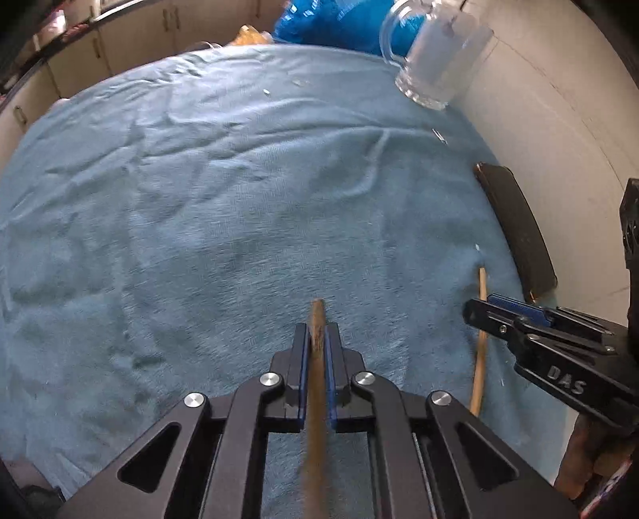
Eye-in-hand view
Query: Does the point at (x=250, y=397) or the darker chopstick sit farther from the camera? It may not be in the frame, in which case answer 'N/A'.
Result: darker chopstick
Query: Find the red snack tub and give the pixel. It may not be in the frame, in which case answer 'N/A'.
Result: N/A
